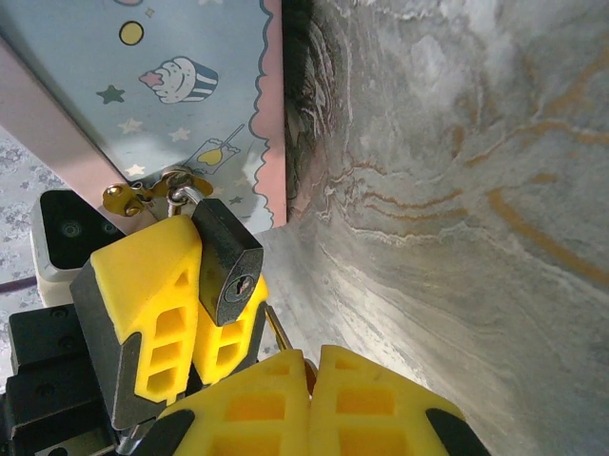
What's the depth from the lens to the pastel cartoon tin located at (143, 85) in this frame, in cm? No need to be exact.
10 centimeters
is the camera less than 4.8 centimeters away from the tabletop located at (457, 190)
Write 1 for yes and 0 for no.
0
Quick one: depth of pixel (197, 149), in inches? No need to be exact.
5 inches
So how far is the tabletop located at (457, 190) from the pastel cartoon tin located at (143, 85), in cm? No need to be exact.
9 centimeters
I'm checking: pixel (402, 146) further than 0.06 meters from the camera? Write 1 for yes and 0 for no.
1
